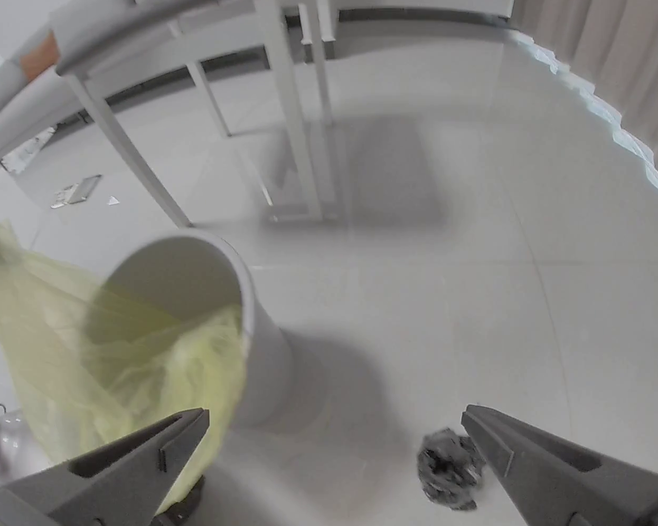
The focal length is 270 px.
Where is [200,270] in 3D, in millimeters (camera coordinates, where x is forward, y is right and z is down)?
(319, -159, 8)

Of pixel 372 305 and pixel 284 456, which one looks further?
pixel 372 305

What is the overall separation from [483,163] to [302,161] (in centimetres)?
47.5

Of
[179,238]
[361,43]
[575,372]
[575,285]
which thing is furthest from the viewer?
[361,43]

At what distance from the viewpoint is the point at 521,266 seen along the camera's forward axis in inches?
18.26

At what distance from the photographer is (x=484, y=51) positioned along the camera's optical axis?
3.446ft

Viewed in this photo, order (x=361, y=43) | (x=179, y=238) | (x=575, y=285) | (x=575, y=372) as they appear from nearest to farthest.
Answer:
(x=179, y=238) < (x=575, y=372) < (x=575, y=285) < (x=361, y=43)

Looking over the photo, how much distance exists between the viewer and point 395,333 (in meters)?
0.435

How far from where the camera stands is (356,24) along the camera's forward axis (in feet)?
4.518

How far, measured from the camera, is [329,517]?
30.1cm

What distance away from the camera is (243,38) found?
279 mm

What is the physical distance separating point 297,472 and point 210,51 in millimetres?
598

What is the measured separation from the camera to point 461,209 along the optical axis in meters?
0.548

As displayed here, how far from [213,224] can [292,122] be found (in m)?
0.342

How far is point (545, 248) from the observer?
0.475 metres

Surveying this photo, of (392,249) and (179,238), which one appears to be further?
(392,249)

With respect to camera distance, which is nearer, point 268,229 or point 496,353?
point 496,353

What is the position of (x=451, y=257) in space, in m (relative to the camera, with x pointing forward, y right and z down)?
(0.492, 0.232, -0.012)

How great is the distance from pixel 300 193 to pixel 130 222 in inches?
19.79

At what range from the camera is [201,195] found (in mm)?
679

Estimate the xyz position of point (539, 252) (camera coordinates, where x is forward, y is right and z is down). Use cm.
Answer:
(47.3, 42.8, -2.6)

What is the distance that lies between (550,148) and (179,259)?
37.46 inches

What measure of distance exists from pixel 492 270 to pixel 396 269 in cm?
18.5
